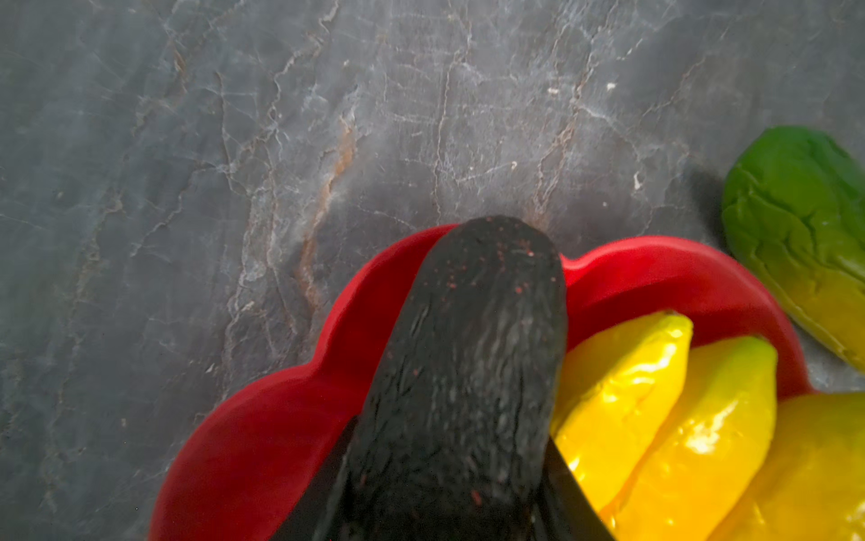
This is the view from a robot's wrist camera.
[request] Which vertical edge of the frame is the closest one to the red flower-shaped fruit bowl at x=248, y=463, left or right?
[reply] Left
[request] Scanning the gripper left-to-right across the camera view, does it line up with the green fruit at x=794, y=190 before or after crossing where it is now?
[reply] After
